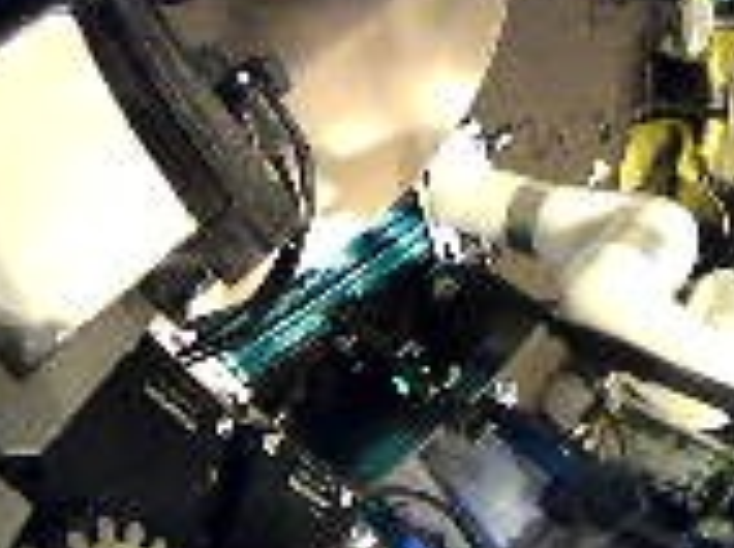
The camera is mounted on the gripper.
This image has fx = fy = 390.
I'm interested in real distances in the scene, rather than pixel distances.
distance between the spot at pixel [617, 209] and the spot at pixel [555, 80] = 168.2 cm
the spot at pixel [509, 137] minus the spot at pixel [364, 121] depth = 120.1 cm
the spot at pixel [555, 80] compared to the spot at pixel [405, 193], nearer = the spot at pixel [405, 193]
